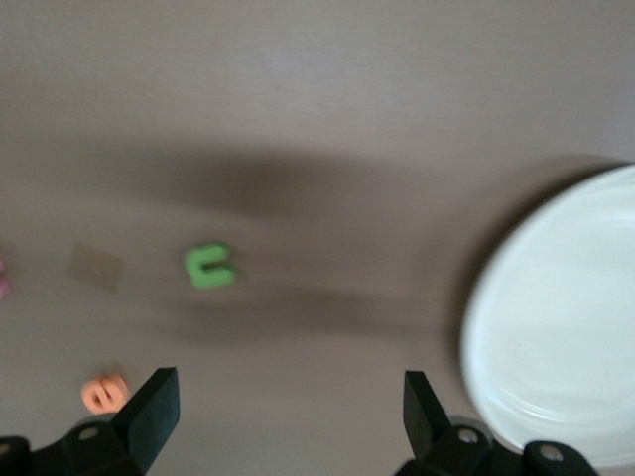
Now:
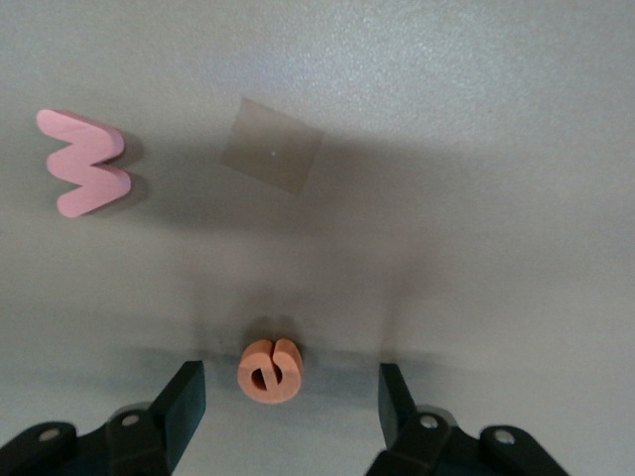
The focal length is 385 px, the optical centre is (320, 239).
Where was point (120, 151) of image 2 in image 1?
[2, 269]
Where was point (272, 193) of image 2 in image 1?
[98, 292]
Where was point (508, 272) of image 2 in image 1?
[241, 335]
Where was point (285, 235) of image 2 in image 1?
[108, 315]
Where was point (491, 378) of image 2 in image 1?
[243, 396]
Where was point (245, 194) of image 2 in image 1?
[82, 293]
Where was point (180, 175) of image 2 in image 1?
[41, 282]
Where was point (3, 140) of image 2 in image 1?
out of view
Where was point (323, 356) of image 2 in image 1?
[139, 385]
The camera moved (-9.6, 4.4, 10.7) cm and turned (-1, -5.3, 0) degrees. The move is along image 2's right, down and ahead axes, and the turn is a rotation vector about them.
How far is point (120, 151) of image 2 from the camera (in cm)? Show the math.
Match in image 1: (2, 269)
Lens distortion: small
Corrected for the turn = (2, 269) rotated by (1, 5.3, 0) degrees = (58, 260)
Parallax in y = 260 - 151 = 109 px
Pixels from centre = 260 - 239 = 21 px
Depth = (focal length · move down - pixels from centre · move ahead) / parallax = (385 · 4.4 - 21 · 10.7) / 109 = (1694 - 224.7) / 109 = 1469.3 / 109 = 13.5 cm
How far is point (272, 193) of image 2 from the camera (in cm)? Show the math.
Match in image 1: (98, 292)
Lens distortion: small
Corrected for the turn = (98, 292) rotated by (1, 5.3, 0) degrees = (144, 283)
Parallax in x = 144 - 272 = -128 px
Pixels from centre = 144 - 320 = -176 px
Depth = (focal length · move right - pixels from centre · move ahead) / parallax = (385 · (-9.6) - (-176) · 10.7) / (-128) = (-3696 - (-1883.2)) / (-128) = -1812.8 / (-128) = 14.2 cm
